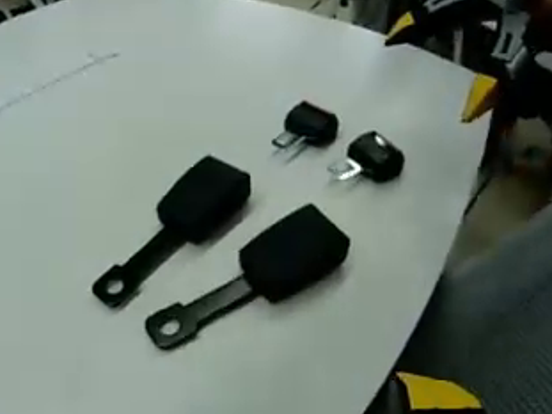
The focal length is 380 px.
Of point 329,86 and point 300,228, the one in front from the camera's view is point 300,228.
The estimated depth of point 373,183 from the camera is 0.36 metres.
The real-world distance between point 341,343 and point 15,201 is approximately 0.31 metres.
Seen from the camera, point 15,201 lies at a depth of 0.30 metres.
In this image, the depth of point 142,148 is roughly 0.36 metres.
